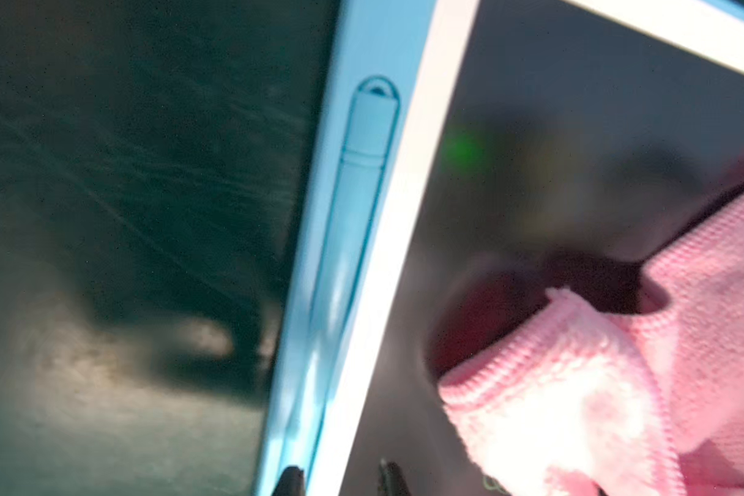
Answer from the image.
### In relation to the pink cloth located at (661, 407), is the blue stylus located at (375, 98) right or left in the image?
left

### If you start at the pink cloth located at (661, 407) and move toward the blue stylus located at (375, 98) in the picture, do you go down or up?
up

